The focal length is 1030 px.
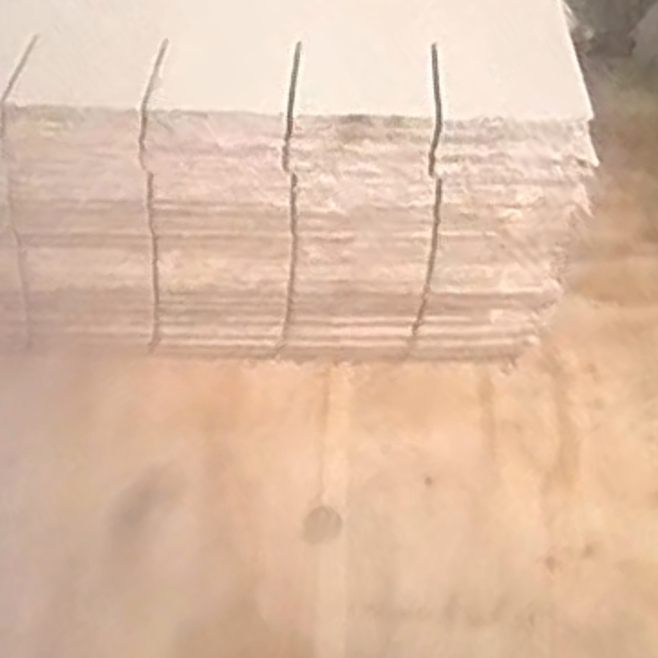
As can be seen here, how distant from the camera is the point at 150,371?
30.17 inches

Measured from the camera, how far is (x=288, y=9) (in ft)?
2.479

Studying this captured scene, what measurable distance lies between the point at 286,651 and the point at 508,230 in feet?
0.998

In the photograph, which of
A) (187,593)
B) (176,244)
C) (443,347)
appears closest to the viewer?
(187,593)

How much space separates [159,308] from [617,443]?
1.102ft

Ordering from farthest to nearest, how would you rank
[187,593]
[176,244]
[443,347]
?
1. [443,347]
2. [176,244]
3. [187,593]

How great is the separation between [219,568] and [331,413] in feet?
0.521

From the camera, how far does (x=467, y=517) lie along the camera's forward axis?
27.33 inches

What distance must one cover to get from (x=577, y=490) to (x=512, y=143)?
0.774 ft

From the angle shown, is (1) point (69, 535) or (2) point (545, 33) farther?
(2) point (545, 33)

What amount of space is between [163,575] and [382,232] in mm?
265

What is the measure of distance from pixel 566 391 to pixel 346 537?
0.212 metres

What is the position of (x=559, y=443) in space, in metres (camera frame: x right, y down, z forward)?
(0.161, 0.080, 0.740)

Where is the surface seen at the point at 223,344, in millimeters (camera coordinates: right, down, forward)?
(-79, 12, 769)

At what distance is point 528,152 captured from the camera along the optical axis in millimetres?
663

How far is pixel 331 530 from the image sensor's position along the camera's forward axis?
680 mm

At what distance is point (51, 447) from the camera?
2.354 ft

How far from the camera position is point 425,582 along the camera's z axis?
657 mm

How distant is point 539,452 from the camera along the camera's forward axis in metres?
0.732

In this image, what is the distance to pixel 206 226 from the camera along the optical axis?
0.690m

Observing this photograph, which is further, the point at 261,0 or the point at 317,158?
the point at 261,0

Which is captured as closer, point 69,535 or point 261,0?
point 69,535

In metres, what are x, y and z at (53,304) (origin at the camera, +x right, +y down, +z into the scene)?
(-0.200, -0.018, 0.732)
